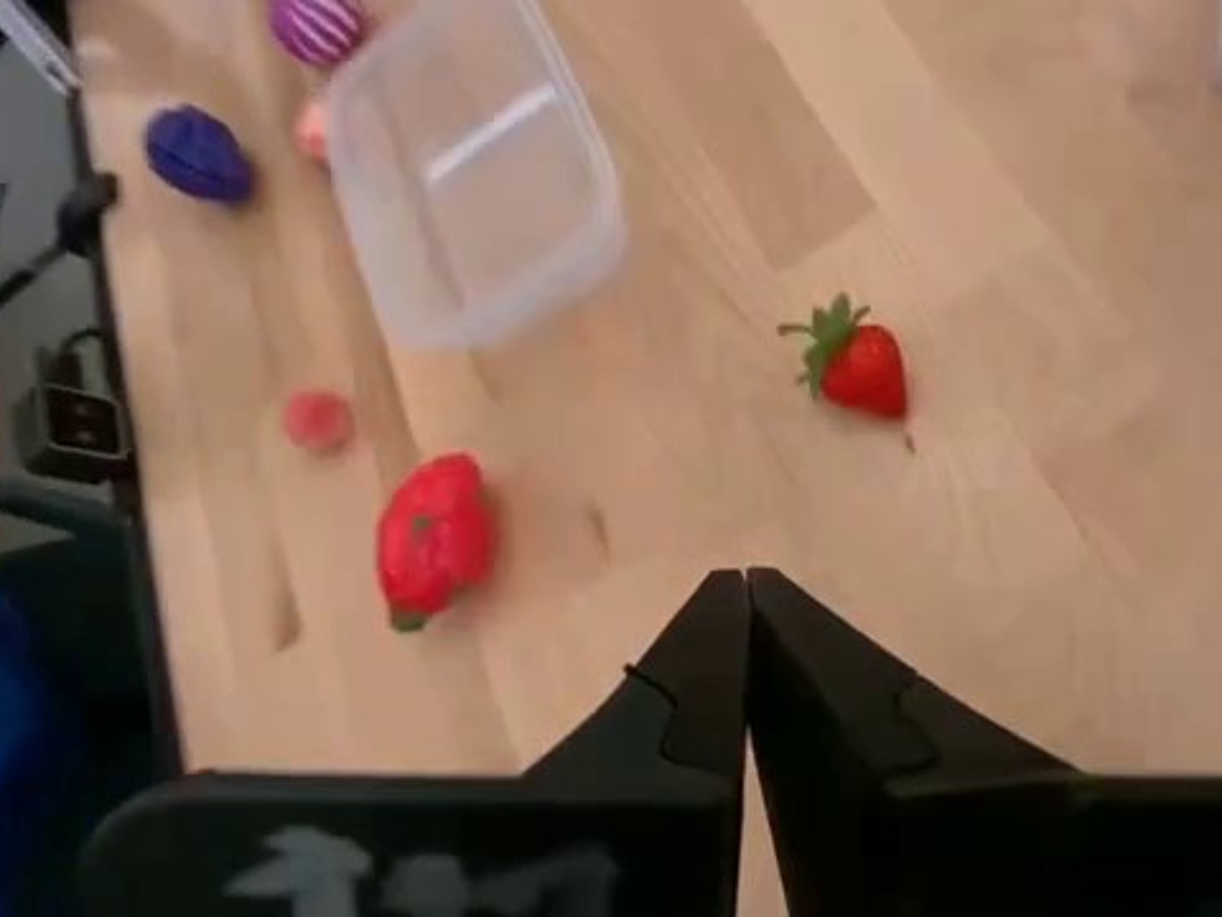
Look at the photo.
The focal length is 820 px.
To crop the red toy strawberry seen at 439,533 out of the photo while keeping the striped purple-pink toy fruit seen at 309,39, which edge should you trim from: top or bottom? Format: JSON Answer: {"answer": "bottom"}
Using a depth slice that isolates whichever of the striped purple-pink toy fruit seen at 309,39 and the small strawberry seen at 851,357 is nearer, would the slice contain the small strawberry seen at 851,357? Format: JSON Answer: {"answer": "yes"}
If pixel size alone were used to judge real size, would that method underestimate or overestimate the striped purple-pink toy fruit seen at 309,39 relative to the small strawberry seen at 851,357? Format: JSON Answer: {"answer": "underestimate"}
Would the horizontal pixel coordinate of the centre be smaller than that of the small strawberry seen at 851,357? Format: JSON Answer: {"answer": "yes"}
If someone accidentally deleted half the image and the small strawberry seen at 851,357 vanished, which half went, left or right? Format: JSON Answer: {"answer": "right"}
